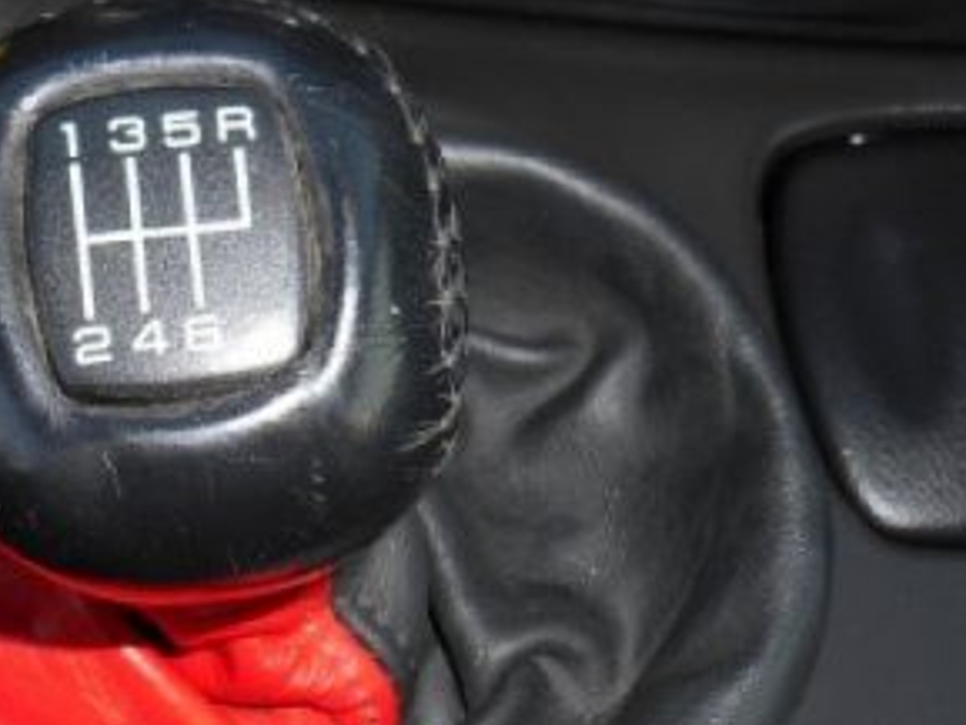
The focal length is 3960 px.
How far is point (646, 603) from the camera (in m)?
0.488
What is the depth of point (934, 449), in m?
0.518
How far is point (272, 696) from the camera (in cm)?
45.5
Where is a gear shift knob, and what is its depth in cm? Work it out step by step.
Pixel: (178, 292)
Opposite edges: (78, 11), (279, 579)
Size in pixels = sqrt((279 - 78)^2 + (579 - 11)^2) = 603 px
Real size: about 5.9 cm
Distance from the camera = focal length * real size / size in pixels = 3960 * 5.9 / 603 = 38.7 cm
